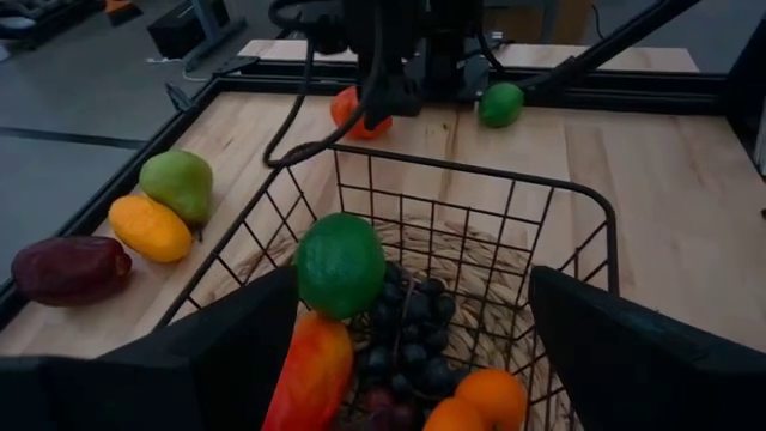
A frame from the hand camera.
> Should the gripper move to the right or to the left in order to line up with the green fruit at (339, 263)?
Left.
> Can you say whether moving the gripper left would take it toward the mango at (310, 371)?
Yes.
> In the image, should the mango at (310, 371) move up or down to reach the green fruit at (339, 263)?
Up.
